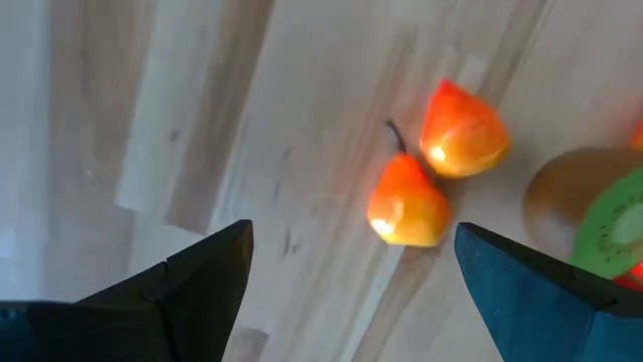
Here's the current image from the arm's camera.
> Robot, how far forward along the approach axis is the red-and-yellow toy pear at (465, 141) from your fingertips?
11mm
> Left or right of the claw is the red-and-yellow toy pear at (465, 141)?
right
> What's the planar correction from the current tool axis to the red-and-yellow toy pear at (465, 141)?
38mm right, then 31mm up
